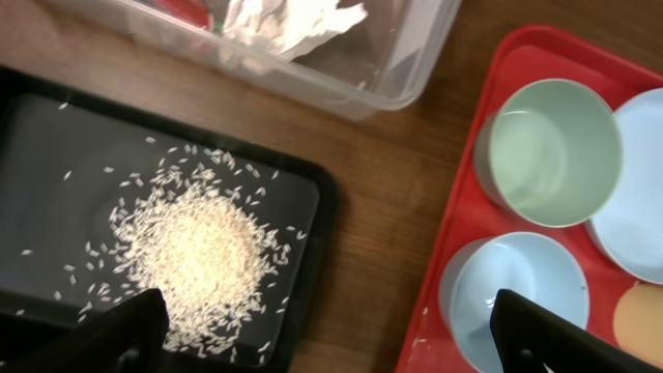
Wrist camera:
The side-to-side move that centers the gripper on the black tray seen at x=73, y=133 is 20 cm to the left.
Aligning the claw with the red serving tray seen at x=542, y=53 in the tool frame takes 20 cm to the right and 5 cm up.
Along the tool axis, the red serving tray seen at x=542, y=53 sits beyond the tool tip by 27 cm.
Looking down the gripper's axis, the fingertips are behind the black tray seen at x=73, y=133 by 18 cm.
